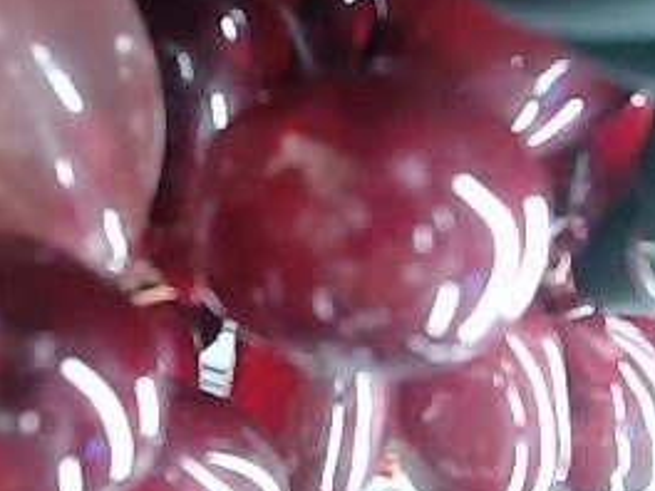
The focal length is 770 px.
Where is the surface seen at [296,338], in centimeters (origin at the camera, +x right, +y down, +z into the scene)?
(-0.3, 0.9, 7.5)

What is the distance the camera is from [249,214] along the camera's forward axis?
0.074m

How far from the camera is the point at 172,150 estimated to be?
8.7 centimetres

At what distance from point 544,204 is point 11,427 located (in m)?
0.052

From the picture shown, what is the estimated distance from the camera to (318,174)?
0.234 ft

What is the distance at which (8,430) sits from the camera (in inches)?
2.35

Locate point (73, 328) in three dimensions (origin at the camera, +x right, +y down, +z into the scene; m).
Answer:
(-0.021, 0.007, 0.062)

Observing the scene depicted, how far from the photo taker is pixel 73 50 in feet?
0.218

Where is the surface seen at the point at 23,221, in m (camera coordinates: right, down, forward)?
(-0.026, -0.002, 0.066)

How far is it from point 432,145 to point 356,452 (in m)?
0.040

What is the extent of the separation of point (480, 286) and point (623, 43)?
2.2 cm

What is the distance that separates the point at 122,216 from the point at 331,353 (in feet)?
0.077

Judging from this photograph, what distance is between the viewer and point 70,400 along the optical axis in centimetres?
6.1

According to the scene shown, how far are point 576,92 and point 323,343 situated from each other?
4.0 cm

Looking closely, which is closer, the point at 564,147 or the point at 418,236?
the point at 418,236

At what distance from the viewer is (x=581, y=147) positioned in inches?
3.76

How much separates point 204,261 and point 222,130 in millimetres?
13

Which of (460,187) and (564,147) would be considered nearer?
(460,187)

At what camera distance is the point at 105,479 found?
64mm

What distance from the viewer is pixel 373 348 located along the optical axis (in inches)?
2.86

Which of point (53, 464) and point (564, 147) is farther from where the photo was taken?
point (564, 147)
